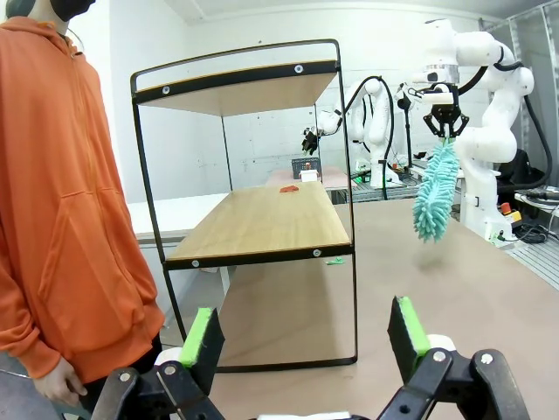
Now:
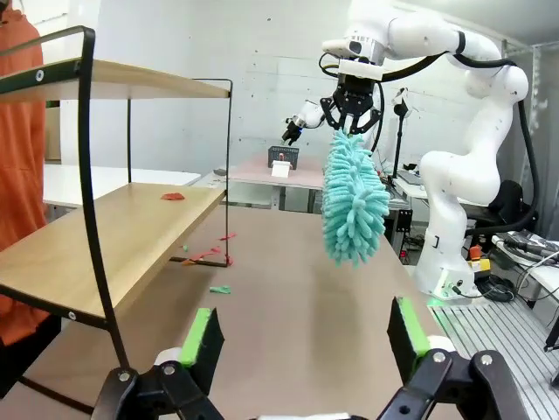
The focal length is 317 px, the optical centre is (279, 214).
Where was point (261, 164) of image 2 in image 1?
[287, 177]
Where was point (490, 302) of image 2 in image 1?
[528, 244]
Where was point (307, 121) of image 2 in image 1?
[324, 129]
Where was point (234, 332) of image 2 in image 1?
[367, 284]
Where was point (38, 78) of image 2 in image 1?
[297, 70]
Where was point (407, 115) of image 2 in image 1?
[411, 107]
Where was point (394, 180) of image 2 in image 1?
[411, 169]
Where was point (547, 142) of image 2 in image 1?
[539, 106]
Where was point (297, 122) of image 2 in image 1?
[315, 132]
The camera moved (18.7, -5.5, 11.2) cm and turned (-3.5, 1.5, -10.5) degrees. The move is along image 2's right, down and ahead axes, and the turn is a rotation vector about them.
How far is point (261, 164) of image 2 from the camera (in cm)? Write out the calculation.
In image 1: (287, 177)
Lens distortion: small
Without the rotation = (287, 177) rotated by (3.5, -1.5, 10.5) degrees = (287, 159)
Shift in x = 287 - 261 = 26 px
Pixels from centre = 287 - 279 = 8 px
Depth = (focal length * move right - pixels from centre * move ahead) / shift = (317 * 18.7 - 8 * 11.2) / 26 = (5927.9 - 89.6) / 26 = 5838.3 / 26 = 224.6 cm
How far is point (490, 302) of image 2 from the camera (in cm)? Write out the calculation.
In image 1: (528, 244)
Lens distortion: too large to triangulate
Depth by eye: about 77.5 cm
